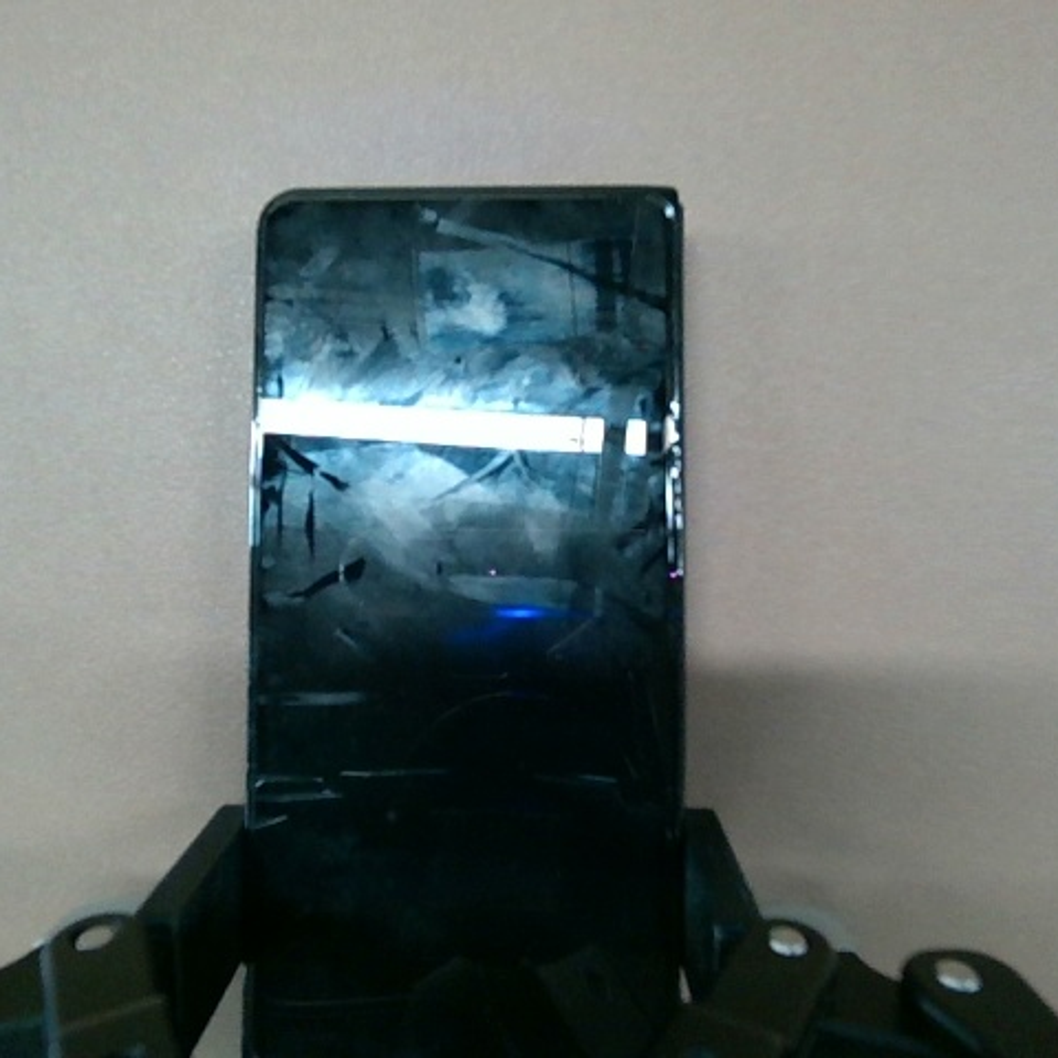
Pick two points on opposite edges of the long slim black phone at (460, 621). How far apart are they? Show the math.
Real size ≈ 7.0 cm
Edge pixels: (252, 621), (679, 621)
Size in the image = 679 − 252 = 427 px
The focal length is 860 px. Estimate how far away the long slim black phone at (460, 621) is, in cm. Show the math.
Distance = focal length × real size / size in the image = 860 × 7.0 / 427 = 14.1 cm
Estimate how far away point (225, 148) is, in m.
0.16
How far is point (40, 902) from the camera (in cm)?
15.6
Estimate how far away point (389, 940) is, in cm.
13.8
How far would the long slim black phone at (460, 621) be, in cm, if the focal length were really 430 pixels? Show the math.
Distance = focal length × real size / size in the image = 430 × 7.0 / 427 = 7.0 cm
